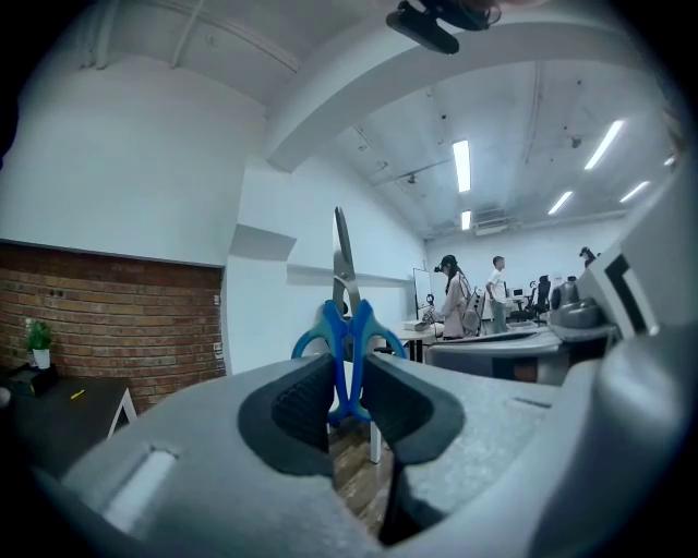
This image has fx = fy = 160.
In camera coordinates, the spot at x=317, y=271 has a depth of 163.3 centimetres.
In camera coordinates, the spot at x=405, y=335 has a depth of 167.3 centimetres.
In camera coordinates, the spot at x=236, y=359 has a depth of 79.7 centimetres.
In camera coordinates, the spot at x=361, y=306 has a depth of 10.9 centimetres.
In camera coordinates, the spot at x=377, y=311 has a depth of 248.6 centimetres.
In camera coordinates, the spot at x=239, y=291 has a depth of 87.8 centimetres.
